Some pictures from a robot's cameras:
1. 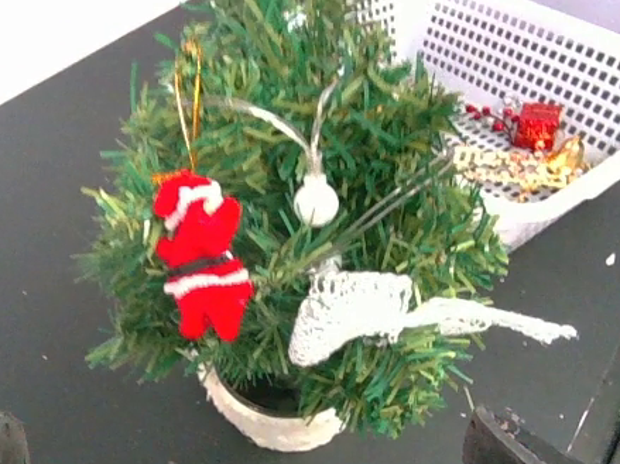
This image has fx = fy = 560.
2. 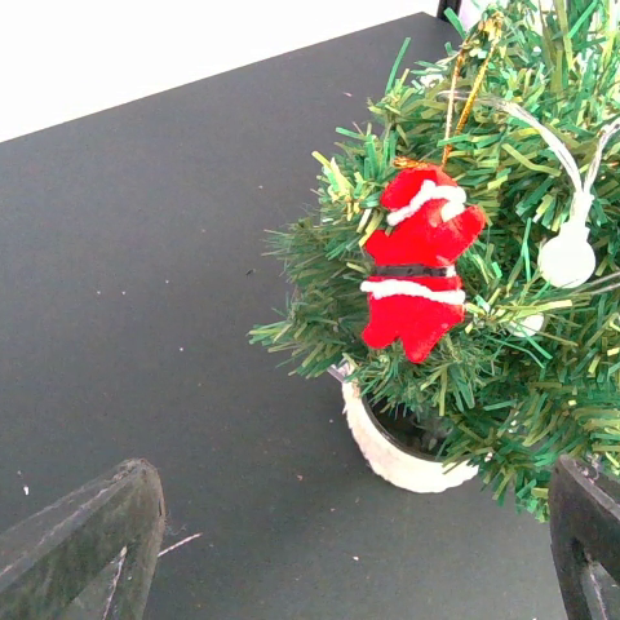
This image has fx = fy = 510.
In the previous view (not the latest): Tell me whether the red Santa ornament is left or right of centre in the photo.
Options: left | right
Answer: left
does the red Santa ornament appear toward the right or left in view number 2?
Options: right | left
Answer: right
